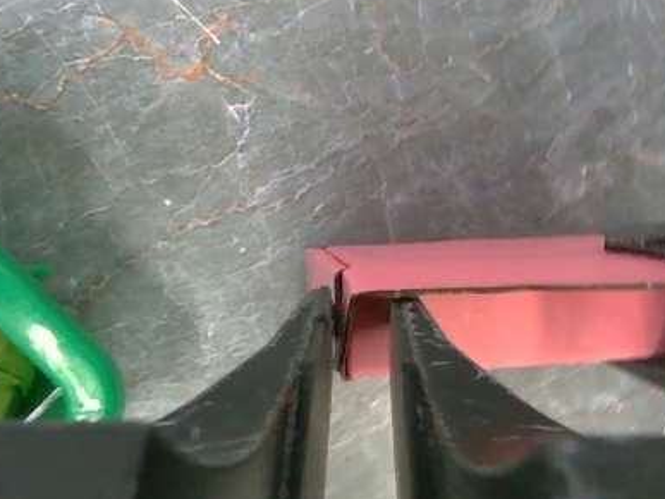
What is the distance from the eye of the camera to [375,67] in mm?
235

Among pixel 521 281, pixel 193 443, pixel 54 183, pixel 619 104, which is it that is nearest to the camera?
pixel 193 443

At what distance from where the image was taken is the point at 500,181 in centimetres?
23.9

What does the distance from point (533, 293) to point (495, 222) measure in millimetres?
87

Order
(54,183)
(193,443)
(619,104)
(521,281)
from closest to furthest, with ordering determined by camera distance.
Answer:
(193,443), (521,281), (54,183), (619,104)

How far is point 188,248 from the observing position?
227 millimetres

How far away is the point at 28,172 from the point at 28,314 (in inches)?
3.07

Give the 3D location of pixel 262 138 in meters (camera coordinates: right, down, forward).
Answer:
(-0.024, -0.038, 0.231)

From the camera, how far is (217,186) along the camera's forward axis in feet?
0.75

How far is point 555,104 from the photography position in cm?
24.2

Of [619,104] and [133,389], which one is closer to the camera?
[133,389]

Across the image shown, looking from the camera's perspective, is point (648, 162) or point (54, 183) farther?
point (648, 162)

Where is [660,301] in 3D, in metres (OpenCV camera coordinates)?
(0.079, 0.013, 0.158)

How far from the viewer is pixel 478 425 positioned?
0.08m

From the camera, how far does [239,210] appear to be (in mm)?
229

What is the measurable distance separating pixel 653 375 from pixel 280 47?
6.16 inches

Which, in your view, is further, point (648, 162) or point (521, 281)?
point (648, 162)

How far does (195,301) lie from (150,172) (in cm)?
4.5

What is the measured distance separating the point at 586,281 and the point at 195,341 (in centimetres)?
12.9

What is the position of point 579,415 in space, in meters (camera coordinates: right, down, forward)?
(0.089, 0.060, 0.240)

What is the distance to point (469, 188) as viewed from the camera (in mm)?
238

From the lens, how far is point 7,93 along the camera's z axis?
0.730 feet

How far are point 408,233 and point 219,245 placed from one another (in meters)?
0.07
